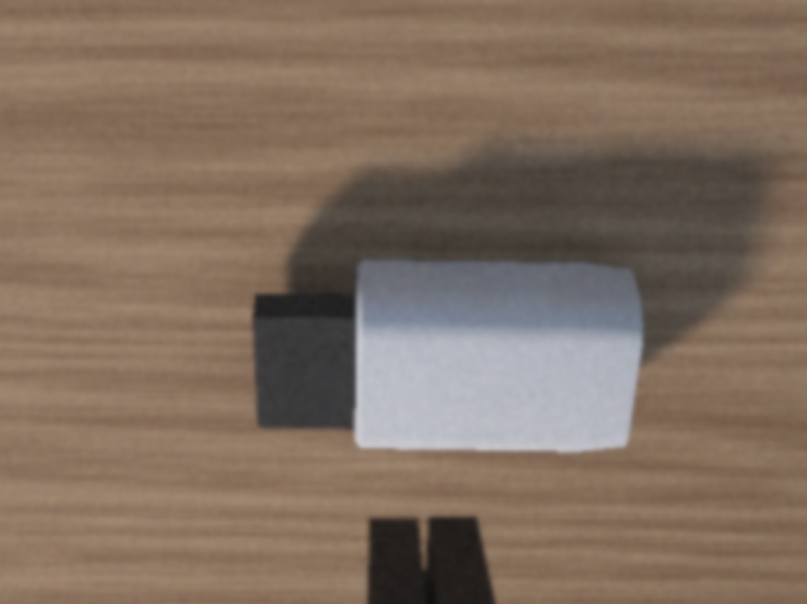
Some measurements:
to point at the plug how must the gripper move in left right and up down
Tell me briefly. Roughly 7 mm to the right and 2 mm up.
Left or right of the gripper: the point at 143,380? Tell me briefly. Easy: left.
Checking: how far is the plug from my camera right now? Answer in a sentence. The camera is 168 mm from the plug.
Give the depth of the point at 143,380 relative to the camera. Answer in a sentence. That's 191 mm.
